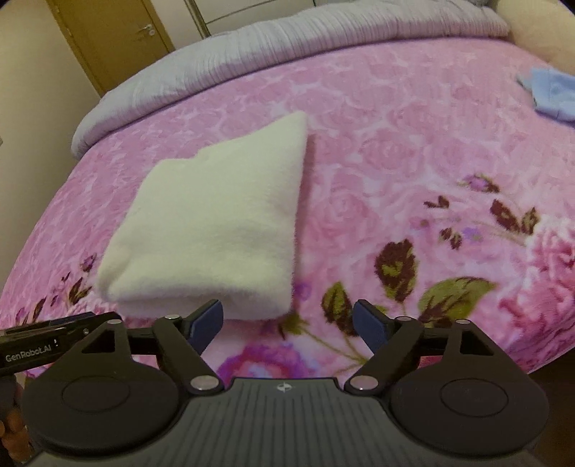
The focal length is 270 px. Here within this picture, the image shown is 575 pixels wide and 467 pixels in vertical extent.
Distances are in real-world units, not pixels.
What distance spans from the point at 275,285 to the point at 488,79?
2.246 ft

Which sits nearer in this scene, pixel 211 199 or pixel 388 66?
pixel 211 199

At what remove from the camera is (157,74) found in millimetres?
816

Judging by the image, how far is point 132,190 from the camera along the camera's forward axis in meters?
0.504

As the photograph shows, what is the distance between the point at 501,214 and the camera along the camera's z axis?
0.220 meters

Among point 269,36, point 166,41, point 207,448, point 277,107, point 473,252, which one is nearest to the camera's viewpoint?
point 207,448

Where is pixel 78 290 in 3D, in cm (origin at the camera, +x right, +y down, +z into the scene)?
(-34.7, 7.5, 34.3)

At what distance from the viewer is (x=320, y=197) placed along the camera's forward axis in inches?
12.15

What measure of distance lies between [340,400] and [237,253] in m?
0.167

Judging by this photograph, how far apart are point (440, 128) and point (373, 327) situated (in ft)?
1.234

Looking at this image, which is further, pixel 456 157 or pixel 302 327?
pixel 456 157

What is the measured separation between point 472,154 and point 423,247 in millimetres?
187

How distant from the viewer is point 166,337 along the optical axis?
0.077 metres

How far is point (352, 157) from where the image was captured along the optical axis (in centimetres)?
34.3

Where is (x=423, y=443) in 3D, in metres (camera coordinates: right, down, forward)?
(0.026, 0.038, 0.036)

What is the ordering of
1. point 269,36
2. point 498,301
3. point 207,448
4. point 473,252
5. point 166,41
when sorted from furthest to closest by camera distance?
point 166,41 → point 269,36 → point 473,252 → point 498,301 → point 207,448

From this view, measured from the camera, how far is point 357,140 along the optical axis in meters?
0.370

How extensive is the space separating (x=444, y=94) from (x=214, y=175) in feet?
1.555

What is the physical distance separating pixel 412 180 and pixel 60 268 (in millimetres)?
643

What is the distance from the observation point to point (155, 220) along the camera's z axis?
0.259 m

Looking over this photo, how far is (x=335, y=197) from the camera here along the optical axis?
30.2 cm

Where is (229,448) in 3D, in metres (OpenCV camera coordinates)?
(-0.011, 0.037, 0.038)

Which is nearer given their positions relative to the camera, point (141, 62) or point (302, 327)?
point (302, 327)
